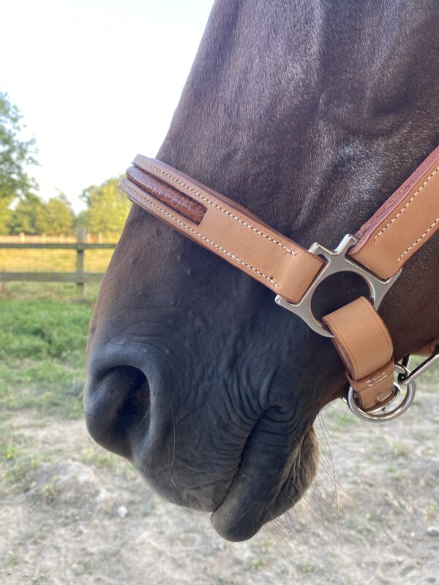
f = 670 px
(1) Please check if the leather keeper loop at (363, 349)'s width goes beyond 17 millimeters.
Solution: yes
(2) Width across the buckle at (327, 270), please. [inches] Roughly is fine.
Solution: Looks like 3 inches.
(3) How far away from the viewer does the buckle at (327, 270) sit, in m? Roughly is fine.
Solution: 0.38 meters or so.
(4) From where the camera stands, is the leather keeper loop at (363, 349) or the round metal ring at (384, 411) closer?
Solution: The leather keeper loop, it seems.
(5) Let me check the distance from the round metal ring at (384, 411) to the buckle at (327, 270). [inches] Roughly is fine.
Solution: approx 6 inches
